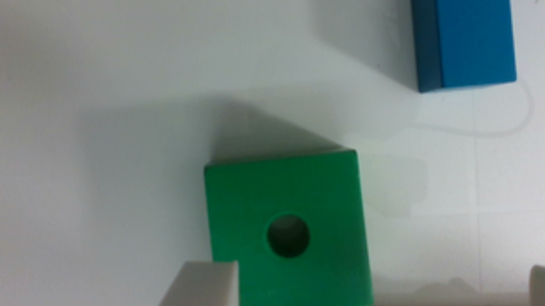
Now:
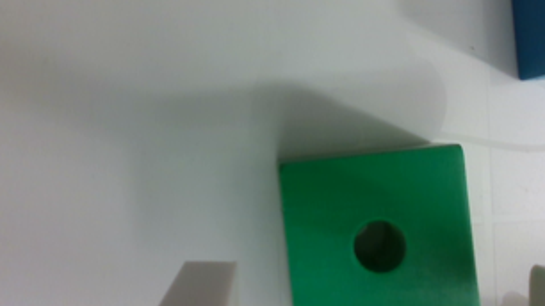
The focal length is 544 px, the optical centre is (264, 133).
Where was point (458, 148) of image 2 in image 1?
[354, 153]
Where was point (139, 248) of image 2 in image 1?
[90, 237]
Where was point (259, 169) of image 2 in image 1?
[195, 170]
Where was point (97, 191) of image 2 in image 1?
[53, 188]
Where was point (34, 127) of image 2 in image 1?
out of view
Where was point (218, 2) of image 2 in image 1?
[158, 24]
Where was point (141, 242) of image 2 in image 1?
[92, 233]
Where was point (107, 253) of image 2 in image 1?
[62, 242]
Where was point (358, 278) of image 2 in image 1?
[270, 262]
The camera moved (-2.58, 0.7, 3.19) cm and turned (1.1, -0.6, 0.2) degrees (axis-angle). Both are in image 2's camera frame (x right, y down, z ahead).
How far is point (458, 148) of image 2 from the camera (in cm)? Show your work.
Same point in image 1: (354, 153)
Lens distortion: small
With the camera's turn undone = (354, 153) rotated by (-1.1, 0.6, -0.2) degrees = (360, 163)
Disparity in x = 360 - 458 = -98 px
Pixels from centre = 360 - 264 = 96 px
Depth = (focal length * move right - pixels from centre * move ahead) / disparity = (544 * (-2.58) - 96 * 3.19) / (-98) = (-1403.52 - 306.24) / (-98) = -1709.76 / (-98) = 17.4 cm
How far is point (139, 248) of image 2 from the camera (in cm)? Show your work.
Same point in image 1: (90, 237)
Lens distortion: small
With the camera's turn undone = (90, 237) rotated by (-1.1, 0.6, -0.2) degrees = (96, 248)
Disparity in x = 96 - 139 = -43 px
Pixels from centre = 96 - 264 = -168 px
Depth = (focal length * move right - pixels from centre * move ahead) / disparity = (544 * (-2.58) - (-168) * 3.19) / (-43) = (-1403.52 - (-535.92)) / (-43) = -867.6 / (-43) = 20.2 cm
